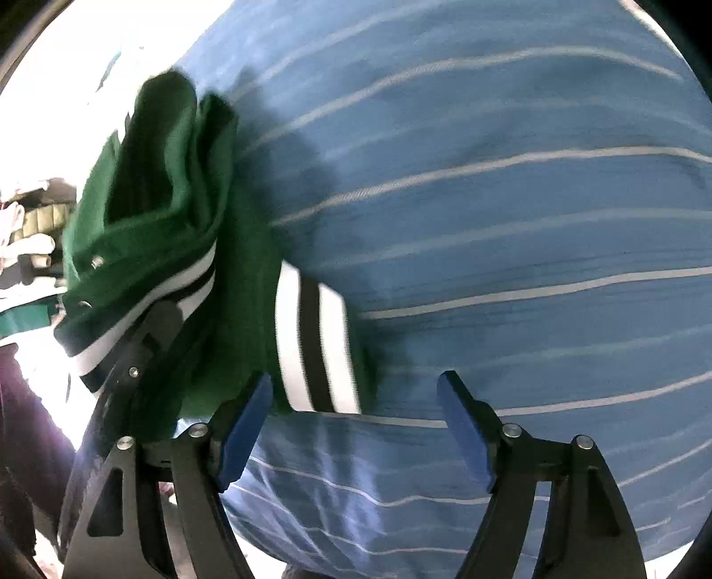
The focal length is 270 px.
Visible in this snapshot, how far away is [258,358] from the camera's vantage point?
0.481ft

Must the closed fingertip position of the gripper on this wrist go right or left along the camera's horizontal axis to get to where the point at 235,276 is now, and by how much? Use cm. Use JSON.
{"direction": "left", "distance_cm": 7.0}

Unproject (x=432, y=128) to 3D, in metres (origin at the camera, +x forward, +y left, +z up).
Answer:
(0.119, -0.040, 0.090)

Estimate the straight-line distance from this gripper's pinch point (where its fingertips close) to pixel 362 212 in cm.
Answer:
8.6

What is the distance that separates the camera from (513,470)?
53mm

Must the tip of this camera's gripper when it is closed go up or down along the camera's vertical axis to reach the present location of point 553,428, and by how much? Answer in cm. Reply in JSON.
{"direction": "down", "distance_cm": 3.7}

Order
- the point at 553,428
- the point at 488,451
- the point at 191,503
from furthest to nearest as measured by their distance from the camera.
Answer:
1. the point at 553,428
2. the point at 488,451
3. the point at 191,503

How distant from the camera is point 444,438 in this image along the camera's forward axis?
0.478ft

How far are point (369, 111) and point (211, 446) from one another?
6.79 inches

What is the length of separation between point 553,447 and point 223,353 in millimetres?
165

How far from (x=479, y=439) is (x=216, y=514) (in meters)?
0.074

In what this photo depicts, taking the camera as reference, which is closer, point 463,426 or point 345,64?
point 463,426

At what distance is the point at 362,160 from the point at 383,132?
0.066ft

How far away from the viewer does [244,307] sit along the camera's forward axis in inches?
5.81

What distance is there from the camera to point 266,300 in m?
0.148

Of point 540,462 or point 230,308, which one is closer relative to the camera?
point 540,462

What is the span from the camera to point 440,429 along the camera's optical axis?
0.146 metres

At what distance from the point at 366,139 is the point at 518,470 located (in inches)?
6.37

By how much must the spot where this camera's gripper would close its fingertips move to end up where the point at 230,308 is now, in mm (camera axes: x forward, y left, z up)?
(18, 74, 32)

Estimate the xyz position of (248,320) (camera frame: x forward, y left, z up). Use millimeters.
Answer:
(148, 61, -11)

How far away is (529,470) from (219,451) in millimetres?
86

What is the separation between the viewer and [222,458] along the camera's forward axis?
0.062 meters

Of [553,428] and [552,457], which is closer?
[552,457]

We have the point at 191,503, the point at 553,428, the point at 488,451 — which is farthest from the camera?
the point at 553,428

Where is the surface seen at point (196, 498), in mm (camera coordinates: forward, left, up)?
(44, 37, -47)

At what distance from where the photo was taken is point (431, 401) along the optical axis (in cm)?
14.6

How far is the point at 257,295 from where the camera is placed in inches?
5.82
